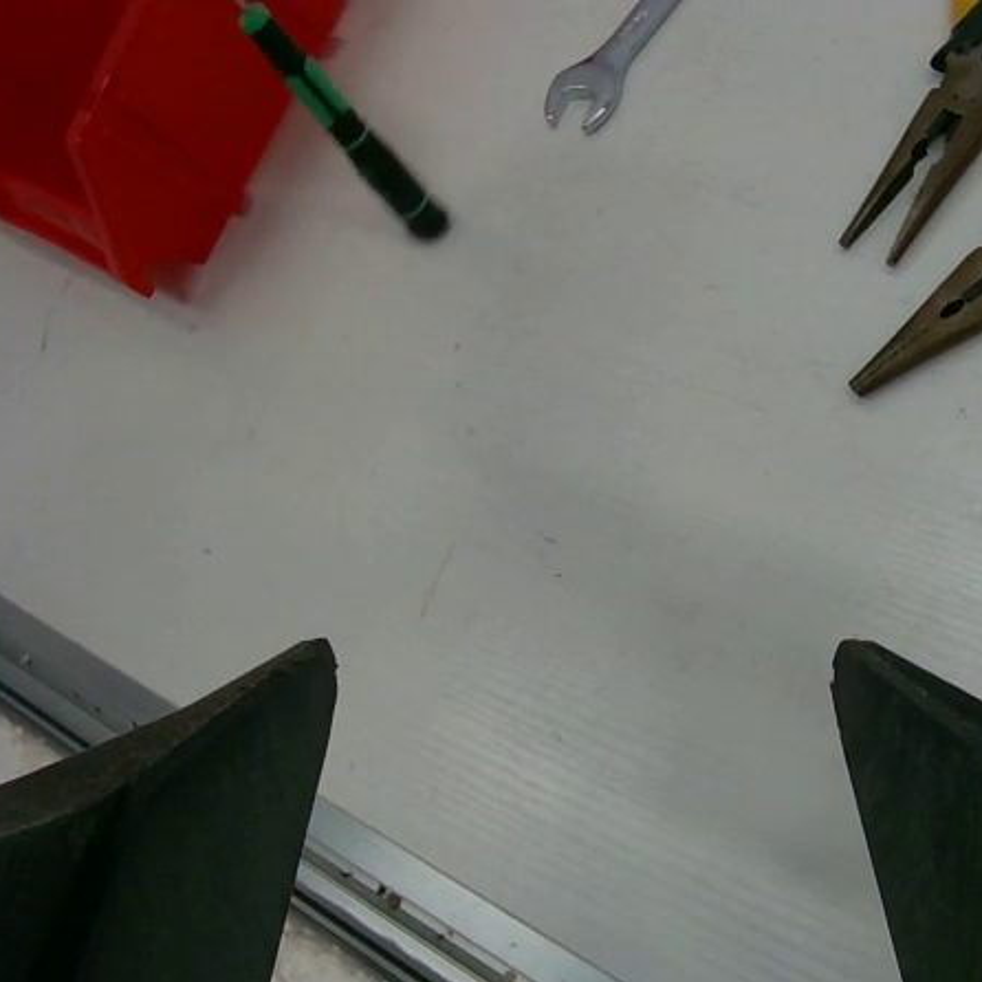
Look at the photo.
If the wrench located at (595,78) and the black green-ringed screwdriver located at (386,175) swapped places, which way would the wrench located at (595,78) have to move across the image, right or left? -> Left
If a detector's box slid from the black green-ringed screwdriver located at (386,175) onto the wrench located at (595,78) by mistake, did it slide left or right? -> Right
